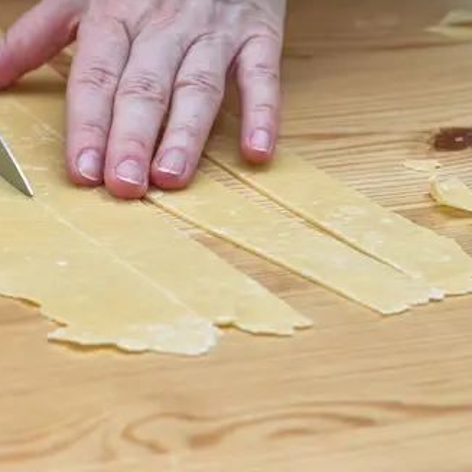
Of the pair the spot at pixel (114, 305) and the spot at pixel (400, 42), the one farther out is the spot at pixel (400, 42).
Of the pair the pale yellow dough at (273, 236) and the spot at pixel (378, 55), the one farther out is the spot at pixel (378, 55).
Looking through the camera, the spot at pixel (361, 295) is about 28.7 in away.
